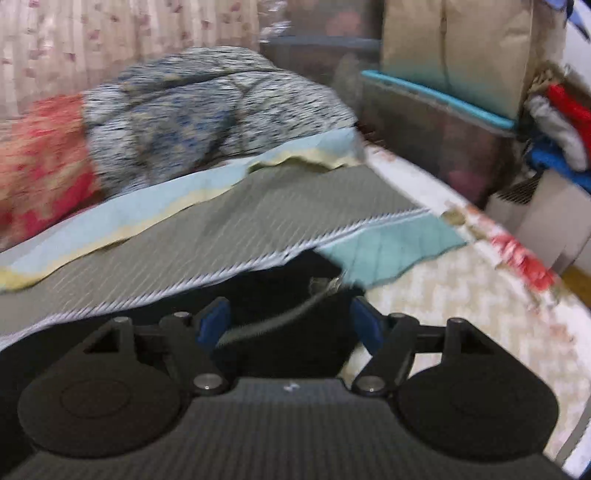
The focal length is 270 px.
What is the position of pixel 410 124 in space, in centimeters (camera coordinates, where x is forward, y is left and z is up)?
(50.6, -25.5, 23.5)

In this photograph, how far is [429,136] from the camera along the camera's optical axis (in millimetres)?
477

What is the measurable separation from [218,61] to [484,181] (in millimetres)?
682

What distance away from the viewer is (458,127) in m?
0.415

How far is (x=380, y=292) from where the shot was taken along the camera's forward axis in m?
0.264

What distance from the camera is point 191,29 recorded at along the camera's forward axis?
0.826m

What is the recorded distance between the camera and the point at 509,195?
0.386 m

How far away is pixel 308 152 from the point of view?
47.5 centimetres

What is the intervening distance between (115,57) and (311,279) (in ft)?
3.659

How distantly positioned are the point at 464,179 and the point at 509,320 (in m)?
0.333

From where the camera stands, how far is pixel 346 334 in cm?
22.5

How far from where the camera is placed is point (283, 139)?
1.674ft

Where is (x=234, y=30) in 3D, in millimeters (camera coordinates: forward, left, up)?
(900, 227, 860)

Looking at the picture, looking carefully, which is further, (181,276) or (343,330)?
(181,276)

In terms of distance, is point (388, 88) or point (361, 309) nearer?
point (361, 309)

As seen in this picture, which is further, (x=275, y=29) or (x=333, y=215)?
(x=275, y=29)

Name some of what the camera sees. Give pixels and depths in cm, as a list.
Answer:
- black pants (280, 295): 26.3 cm
- teal lid (447, 99): 41.1 cm
- blue patterned blanket (203, 106): 49.2 cm

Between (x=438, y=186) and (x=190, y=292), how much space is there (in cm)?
43.7
